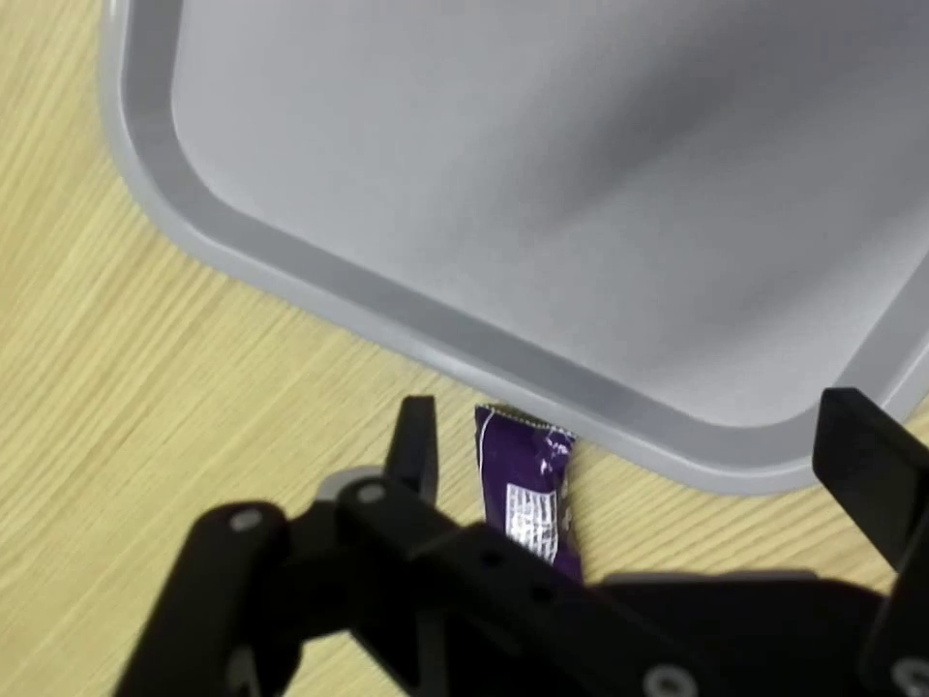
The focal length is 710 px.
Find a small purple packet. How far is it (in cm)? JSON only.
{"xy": [527, 474], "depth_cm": 26.7}
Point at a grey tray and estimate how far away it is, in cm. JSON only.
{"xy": [410, 173], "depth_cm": 25.7}
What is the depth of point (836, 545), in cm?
27.5
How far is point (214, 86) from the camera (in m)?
0.262
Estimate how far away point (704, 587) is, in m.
0.091
